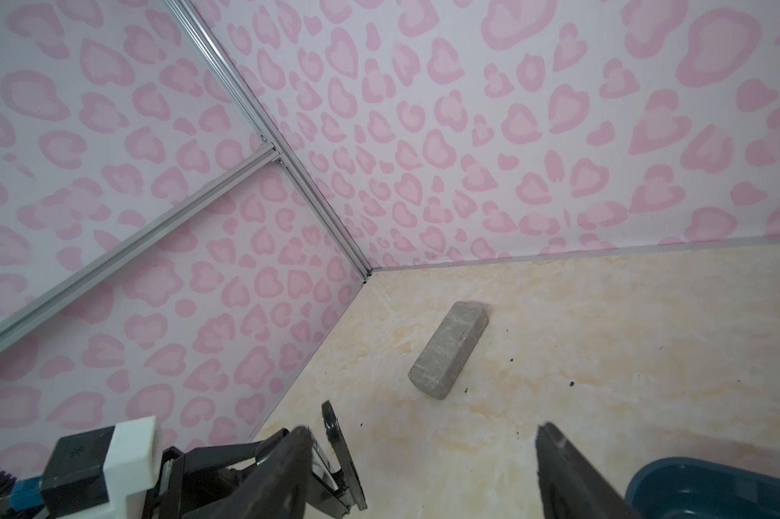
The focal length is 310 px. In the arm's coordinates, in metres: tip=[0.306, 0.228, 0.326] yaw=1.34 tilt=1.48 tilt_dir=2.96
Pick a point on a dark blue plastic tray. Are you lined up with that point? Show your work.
Dark blue plastic tray: pixel (702, 501)
Spot straight below the gripper: below the picture
Offset right in the picture ~ 0.118 m
Offset up in the picture ~ 0.065 m
Picture right, in the arm's axes = (cos(yaw), sin(yaw)) = (cos(1.34), sin(1.34)) = (0.229, 0.973)
Picture up, in the arm's axes = (-sin(yaw), cos(yaw)) = (-0.973, 0.229)
Move = offset right * picture right + offset up * picture up = 0.118 * (0.229, 0.973) + 0.065 * (-0.973, 0.229) = (-0.036, 0.130) m
Target = tip + move = (0.306, 0.228) + (-0.036, 0.130) = (0.270, 0.358) m
Distance to move = sqrt((-0.036)**2 + 0.130**2) = 0.135 m
Lined up (within 0.02 m)? 0.135 >= 0.02, so no
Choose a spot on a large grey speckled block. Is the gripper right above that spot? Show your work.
Large grey speckled block: pixel (443, 357)
Spot straight below the gripper: below the picture
Offset right in the picture ~ -0.098 m
Offset up in the picture ~ 0.290 m
Picture right, in the arm's axes = (cos(yaw), sin(yaw)) = (cos(1.34), sin(1.34)) = (0.229, 0.973)
Picture up, in the arm's axes = (-sin(yaw), cos(yaw)) = (-0.973, 0.229)
Move = offset right * picture right + offset up * picture up = -0.098 * (0.229, 0.973) + 0.290 * (-0.973, 0.229) = (-0.305, -0.029) m
Target = tip + move = (0.306, 0.228) + (-0.305, -0.029) = (0.001, 0.199) m
Distance to move = sqrt((-0.305)**2 + (-0.029)**2) = 0.306 m
Lined up (within 0.02 m)? 0.306 >= 0.02, so no
